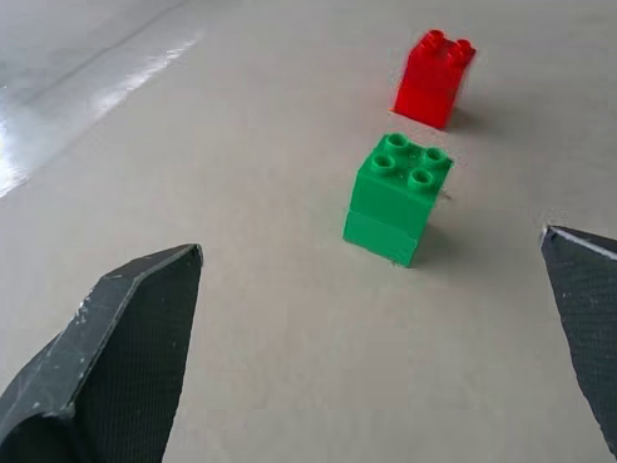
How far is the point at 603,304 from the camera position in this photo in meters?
0.080

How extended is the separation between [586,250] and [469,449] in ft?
0.301

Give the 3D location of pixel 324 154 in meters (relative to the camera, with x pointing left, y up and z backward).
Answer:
(-0.008, 0.038, -0.247)

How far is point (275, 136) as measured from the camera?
0.254 meters

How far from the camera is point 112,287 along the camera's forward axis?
7.5 centimetres

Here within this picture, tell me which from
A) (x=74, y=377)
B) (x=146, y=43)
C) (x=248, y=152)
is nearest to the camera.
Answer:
(x=74, y=377)

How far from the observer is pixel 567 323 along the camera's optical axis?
93 mm

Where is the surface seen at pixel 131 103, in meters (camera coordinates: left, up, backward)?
(0.094, 0.068, -0.266)

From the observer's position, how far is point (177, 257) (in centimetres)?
9.2

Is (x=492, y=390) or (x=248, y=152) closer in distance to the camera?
(x=492, y=390)

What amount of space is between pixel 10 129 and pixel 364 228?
0.589 feet

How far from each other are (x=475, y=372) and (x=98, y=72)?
0.828 feet

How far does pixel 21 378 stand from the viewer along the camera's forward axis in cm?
6.3

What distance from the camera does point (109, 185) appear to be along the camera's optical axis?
0.222 m

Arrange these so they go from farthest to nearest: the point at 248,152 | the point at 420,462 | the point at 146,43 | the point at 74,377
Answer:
the point at 146,43 → the point at 248,152 → the point at 420,462 → the point at 74,377

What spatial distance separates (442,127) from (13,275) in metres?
0.213

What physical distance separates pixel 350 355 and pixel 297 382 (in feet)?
0.069

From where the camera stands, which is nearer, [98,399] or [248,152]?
[98,399]

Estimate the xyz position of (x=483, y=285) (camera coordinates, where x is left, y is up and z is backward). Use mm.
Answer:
(-71, -22, -197)

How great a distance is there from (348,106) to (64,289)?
172mm

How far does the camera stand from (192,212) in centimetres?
21.4

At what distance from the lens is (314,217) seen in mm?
217

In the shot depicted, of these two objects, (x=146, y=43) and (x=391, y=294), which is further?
(x=146, y=43)
